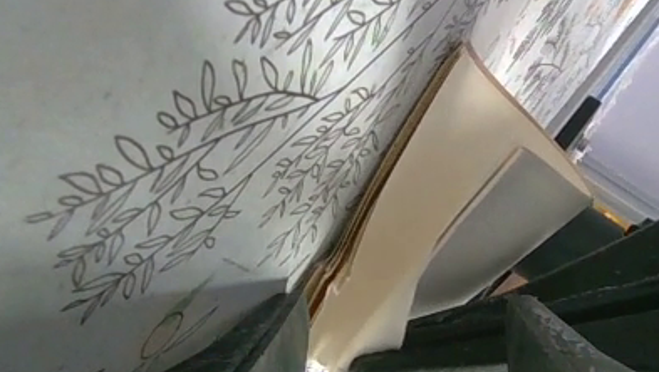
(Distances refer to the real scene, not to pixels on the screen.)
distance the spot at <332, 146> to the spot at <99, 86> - 6.1 cm
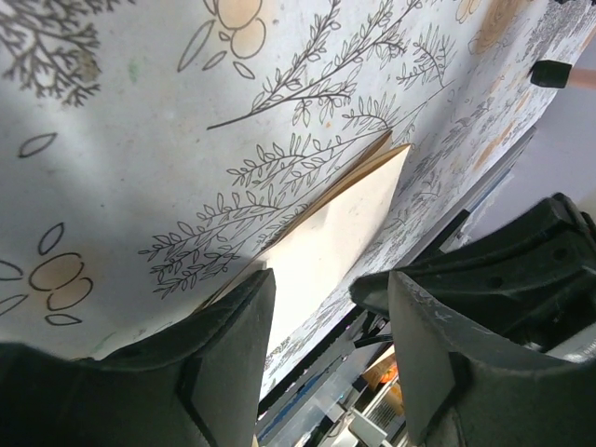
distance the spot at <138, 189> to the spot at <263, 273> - 6.5 cm
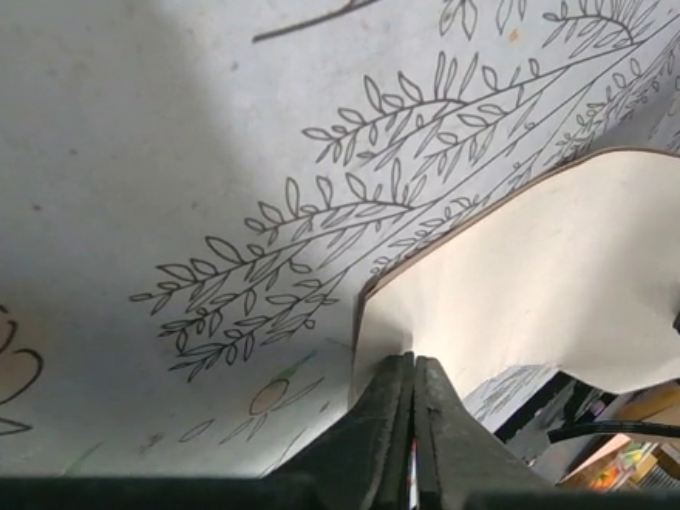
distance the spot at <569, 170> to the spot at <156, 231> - 9.8 cm
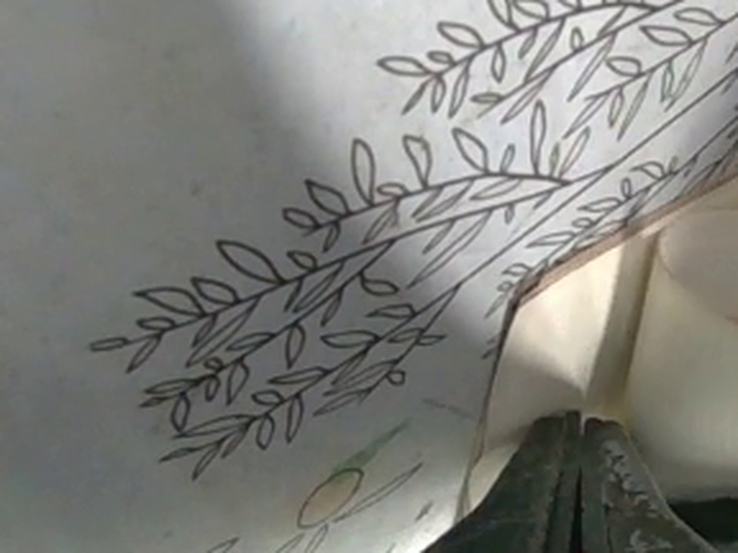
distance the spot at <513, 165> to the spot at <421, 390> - 2.9 cm
